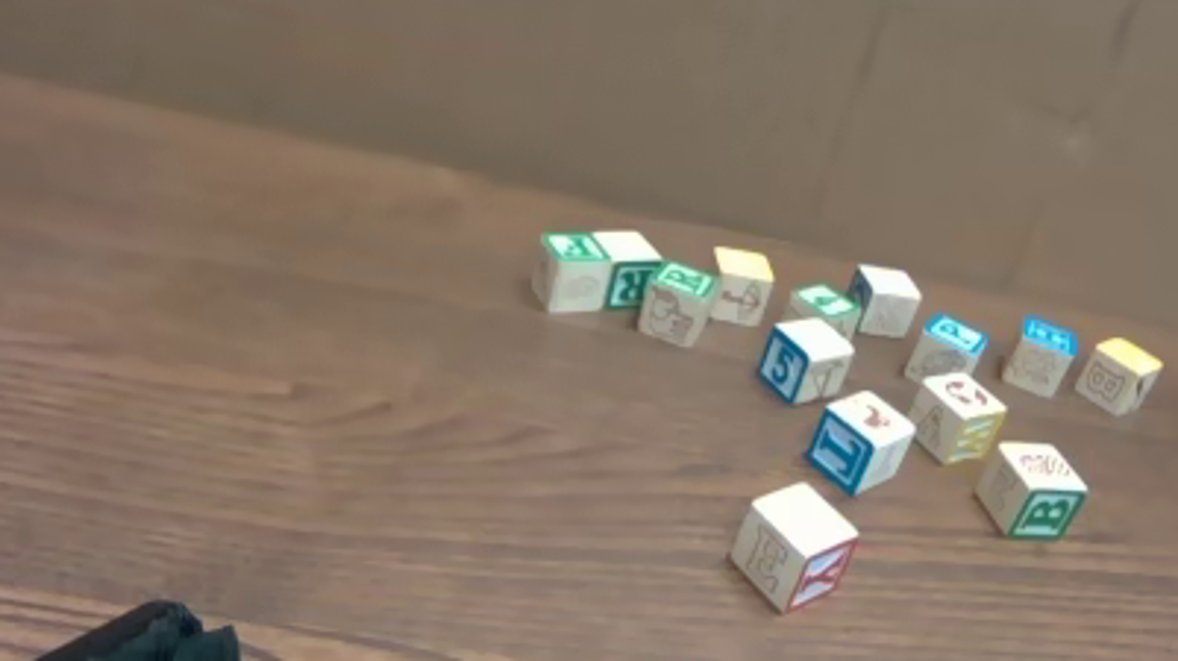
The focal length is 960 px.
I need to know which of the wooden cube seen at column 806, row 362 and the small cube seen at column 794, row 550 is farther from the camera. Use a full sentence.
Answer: Of the wooden cube seen at column 806, row 362 and the small cube seen at column 794, row 550, the camera is farther from the wooden cube.
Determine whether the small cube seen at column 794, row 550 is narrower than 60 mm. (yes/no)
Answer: Yes
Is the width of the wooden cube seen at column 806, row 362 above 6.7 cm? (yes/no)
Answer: No
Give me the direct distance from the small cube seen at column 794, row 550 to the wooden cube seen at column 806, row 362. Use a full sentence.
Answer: The Euclidean distance from the small cube seen at column 794, row 550 to the wooden cube seen at column 806, row 362 measures 0.138 m.
